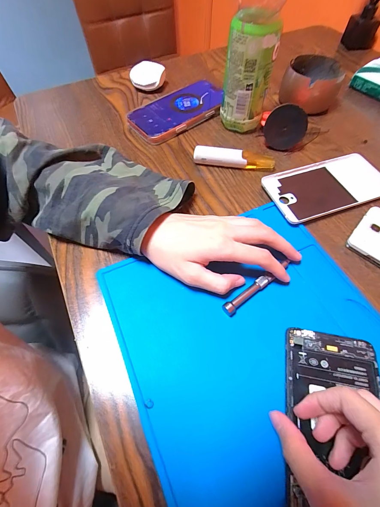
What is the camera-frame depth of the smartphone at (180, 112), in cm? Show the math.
Edge pixels: (135, 130), (222, 90)
Actual size across the view ≈ 15.3 cm
Size in the image = √((222 − 135)² + (130 − 90)²) = 96 px
Focal length ≈ 240 px
Depth = focal length × actual size ÷ size in the image = 240 × 15.3 ÷ 96 = 38.2 cm
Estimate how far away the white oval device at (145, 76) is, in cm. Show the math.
Edge pixels: (129, 76), (165, 76)
Actual size across the view ≈ 6.3 cm
Size in the image = 165 − 129 = 36 px
Depth = focal length × actual size ÷ size in the image = 240 × 6.3 ÷ 36 = 42.0 cm
